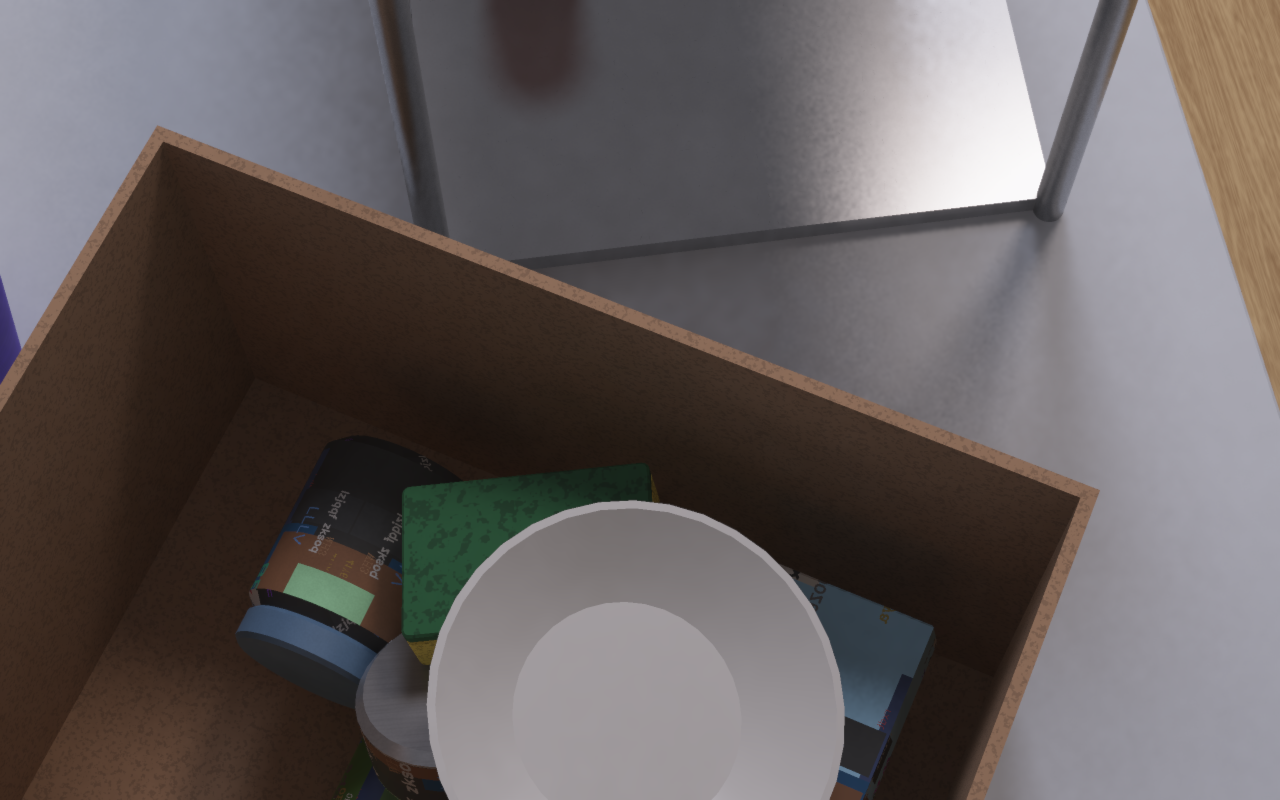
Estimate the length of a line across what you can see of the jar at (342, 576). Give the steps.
Actual size ≈ 11.0 cm
Opposite edges: (289, 680), (409, 450)
Apparent size = √((409 − 289)² + (680 − 450)²) = 259 px
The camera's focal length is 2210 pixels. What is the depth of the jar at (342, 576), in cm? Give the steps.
Distance from the camera = focal length × actual size ÷ apparent size = 2210 × 11.0 ÷ 259 = 93.9 cm
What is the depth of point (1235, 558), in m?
1.009
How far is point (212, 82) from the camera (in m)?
1.114
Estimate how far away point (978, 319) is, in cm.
105.9
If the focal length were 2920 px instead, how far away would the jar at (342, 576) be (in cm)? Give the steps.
Distance from the camera = focal length × actual size ÷ apparent size = 2920 × 11.0 ÷ 259 = 124.0 cm
